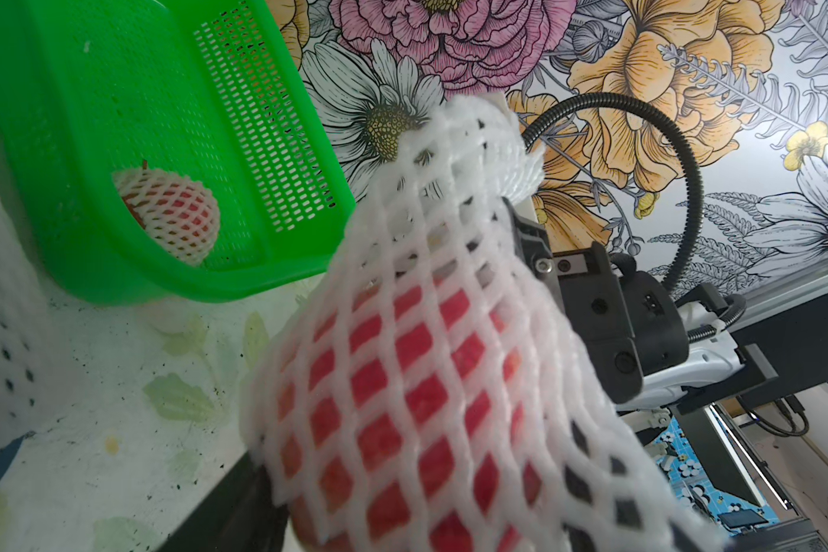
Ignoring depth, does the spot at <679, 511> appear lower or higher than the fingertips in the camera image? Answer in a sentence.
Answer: The spot at <679, 511> is lower in the camera image.
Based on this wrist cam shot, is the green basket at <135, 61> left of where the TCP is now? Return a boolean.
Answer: True
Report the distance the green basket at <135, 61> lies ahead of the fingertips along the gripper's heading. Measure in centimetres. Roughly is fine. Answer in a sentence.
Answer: For the fingertips to be even with the green basket at <135, 61>, the arm must advance 32 cm.
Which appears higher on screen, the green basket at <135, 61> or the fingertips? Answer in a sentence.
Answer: In the photo, the green basket at <135, 61> appears higher than the fingertips.
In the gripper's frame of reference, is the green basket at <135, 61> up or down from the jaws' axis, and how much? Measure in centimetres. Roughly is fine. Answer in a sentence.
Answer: In the gripper's frame, the vertical correction needed to align with the green basket at <135, 61> is 4 cm up.
